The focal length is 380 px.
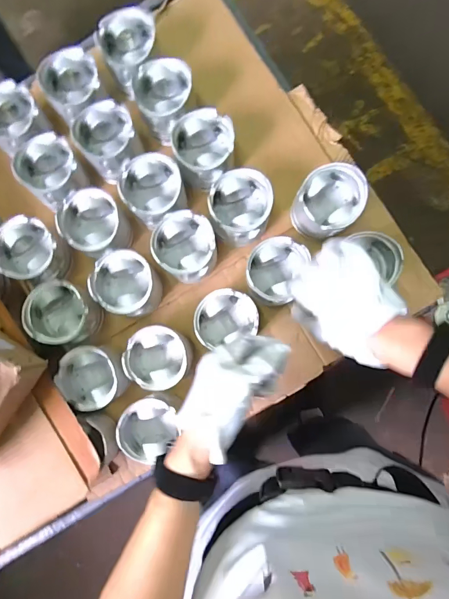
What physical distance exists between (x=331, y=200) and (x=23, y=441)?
57.9 cm

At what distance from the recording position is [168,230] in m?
0.565

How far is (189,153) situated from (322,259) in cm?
30.2

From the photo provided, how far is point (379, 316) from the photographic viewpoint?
1.307ft

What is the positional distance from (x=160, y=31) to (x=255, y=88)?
0.632 feet

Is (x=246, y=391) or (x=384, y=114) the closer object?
(x=246, y=391)

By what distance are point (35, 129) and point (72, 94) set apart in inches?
3.16

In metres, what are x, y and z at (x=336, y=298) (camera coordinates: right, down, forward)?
(0.124, 0.001, 0.425)

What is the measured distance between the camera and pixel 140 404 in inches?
21.34

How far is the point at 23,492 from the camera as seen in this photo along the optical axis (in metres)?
0.495

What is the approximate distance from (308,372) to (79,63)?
614mm

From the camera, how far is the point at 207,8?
26.99 inches

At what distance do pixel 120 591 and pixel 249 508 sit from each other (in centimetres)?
14.5

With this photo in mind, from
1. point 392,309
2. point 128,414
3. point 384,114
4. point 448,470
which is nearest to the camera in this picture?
point 392,309

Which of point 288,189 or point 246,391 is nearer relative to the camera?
point 246,391

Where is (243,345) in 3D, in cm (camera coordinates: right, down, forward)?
(1.9, 4.8, 37.9)

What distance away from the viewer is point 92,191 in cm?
57.0

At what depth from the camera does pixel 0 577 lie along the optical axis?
1226mm

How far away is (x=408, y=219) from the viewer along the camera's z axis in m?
1.365

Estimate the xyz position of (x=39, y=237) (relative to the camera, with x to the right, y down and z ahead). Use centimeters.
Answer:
(-30.0, -9.8, 60.7)

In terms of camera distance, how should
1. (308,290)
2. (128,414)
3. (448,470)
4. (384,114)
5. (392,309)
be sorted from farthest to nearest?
(384,114) > (448,470) > (128,414) > (308,290) > (392,309)

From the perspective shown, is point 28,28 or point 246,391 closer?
point 246,391

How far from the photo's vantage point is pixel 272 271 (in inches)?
23.63
